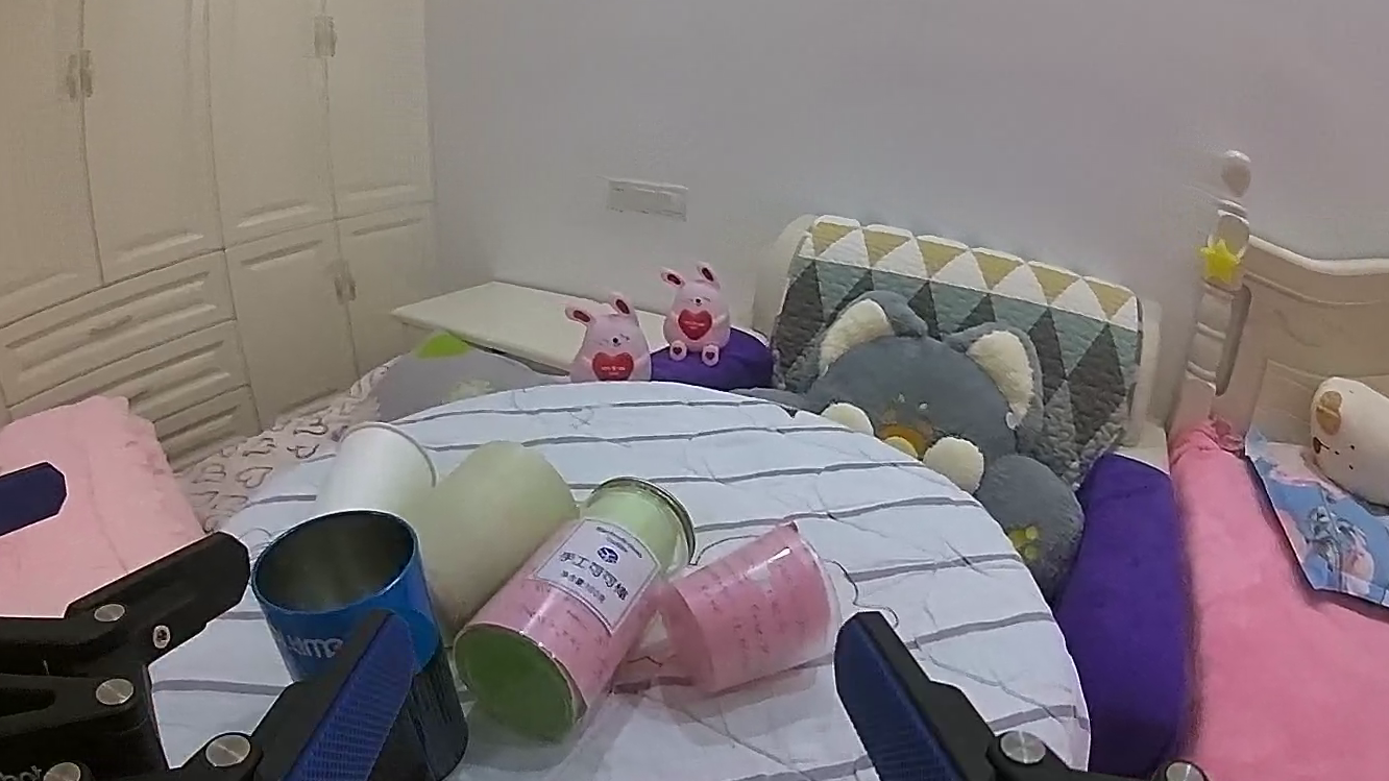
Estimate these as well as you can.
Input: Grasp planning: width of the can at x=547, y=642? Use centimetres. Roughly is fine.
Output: About 6cm
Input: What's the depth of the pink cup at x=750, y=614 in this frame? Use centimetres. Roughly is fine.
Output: About 27cm
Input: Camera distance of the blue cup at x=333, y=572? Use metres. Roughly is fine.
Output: About 0.24m
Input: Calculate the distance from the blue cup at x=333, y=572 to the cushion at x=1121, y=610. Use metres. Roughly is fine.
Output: About 0.69m
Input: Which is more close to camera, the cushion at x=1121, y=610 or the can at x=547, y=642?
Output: The can
